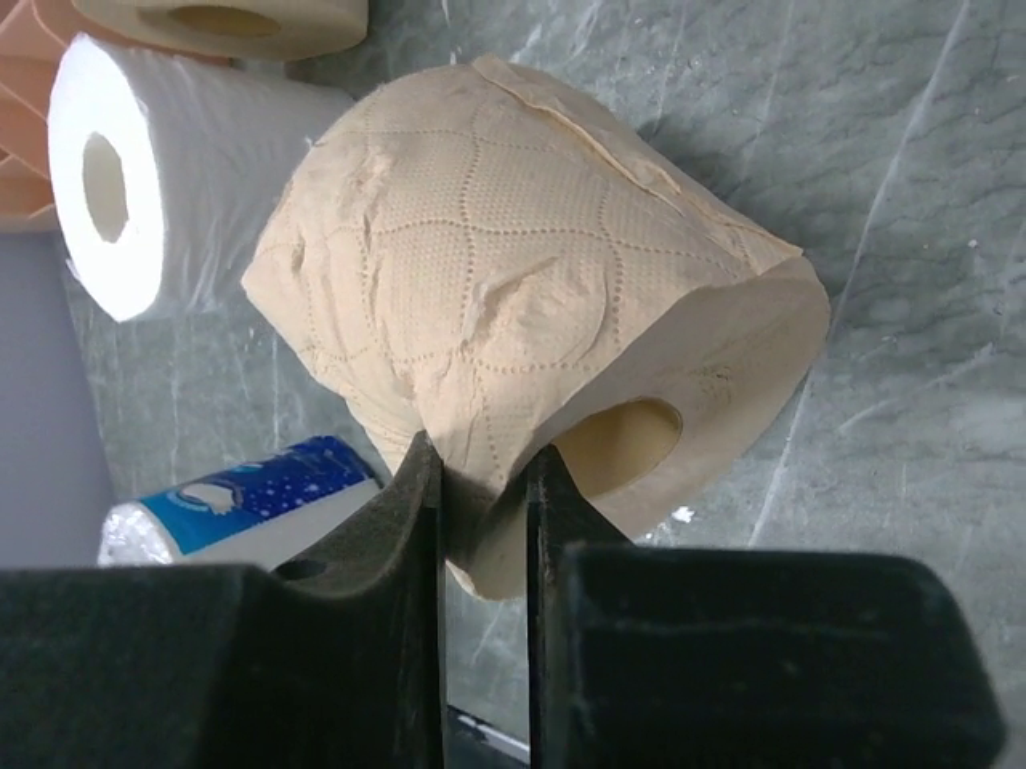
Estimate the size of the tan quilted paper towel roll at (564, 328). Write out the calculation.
Actual size ≈ 13.4 cm
Edge pixels: (384, 86), (690, 496)
Size in pixels = √((690 − 384)² + (496 − 86)²) = 512 px
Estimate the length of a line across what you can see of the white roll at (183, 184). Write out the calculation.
Actual size ≈ 9.7 cm
Edge pixels: (155, 315), (209, 66)
Size in pixels = √((209 − 155)² + (315 − 66)²) = 255 px
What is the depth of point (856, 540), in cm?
19.6
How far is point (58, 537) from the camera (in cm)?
58.6
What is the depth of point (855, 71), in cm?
17.1
